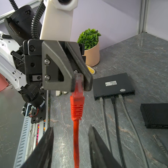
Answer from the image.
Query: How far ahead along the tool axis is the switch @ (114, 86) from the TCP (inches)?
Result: 12.0 in ahead.
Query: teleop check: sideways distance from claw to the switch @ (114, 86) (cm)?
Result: Around 19.2 cm right.
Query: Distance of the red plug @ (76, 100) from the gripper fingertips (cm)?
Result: The fingertips are 2.9 cm from the red plug @ (76, 100).
